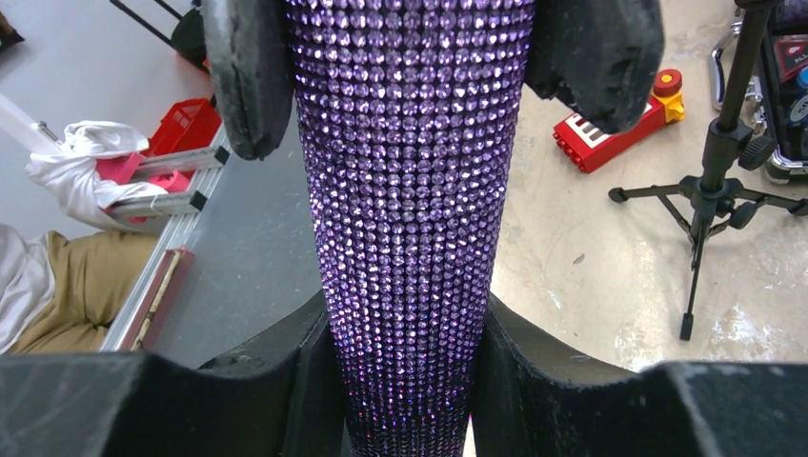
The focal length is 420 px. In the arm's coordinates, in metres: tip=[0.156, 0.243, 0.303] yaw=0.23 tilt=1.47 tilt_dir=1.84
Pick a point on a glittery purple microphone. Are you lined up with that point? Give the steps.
Glittery purple microphone: at (411, 64)
Going straight down, the gripper lands at: (540, 445)
Error right in the image ≈ 0.042 m (measured parallel to the ground, though from here the point appears left of the landing spot)
Error up in the image ≈ -0.014 m (measured parallel to the ground, though from here the point appears above the landing spot)
Image right, in the arm's axes = (cos(yaw), sin(yaw)) = (cos(0.23), sin(0.23)) = (0.974, 0.228)
Image up, in the arm's axes = (-sin(yaw), cos(yaw)) = (-0.228, 0.974)
Move = error right · image right + error up · image up = 0.042 · (0.974, 0.228) + (-0.014) · (-0.228, 0.974) = (0.044, -0.004) m
Goal = tip + move = (0.156, 0.243) + (0.044, -0.004) = (0.200, 0.239) m
Distance to move = √(0.044² + (-0.004)²) = 0.044 m
Lined up (within 0.02 m)? 0.044 ≥ 0.02, so no
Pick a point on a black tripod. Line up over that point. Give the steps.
Black tripod: at (711, 190)
Going straight down, the gripper lands at: (540, 445)
Error right in the image ≈ 0.173 m
Error up in the image ≈ 0.143 m
Image right, in the arm's axes = (cos(yaw), sin(yaw)) = (cos(0.23), sin(0.23)) = (0.974, 0.228)
Image up, in the arm's axes = (-sin(yaw), cos(yaw)) = (-0.228, 0.974)
Move = error right · image right + error up · image up = 0.173 · (0.974, 0.228) + 0.143 · (-0.228, 0.974) = (0.136, 0.179) m
Goal = tip + move = (0.156, 0.243) + (0.136, 0.179) = (0.292, 0.422) m
Distance to move = √(0.136² + 0.179²) = 0.225 m
Lined up before the move (within 0.02 m)? 0.225 ≥ 0.02, so no
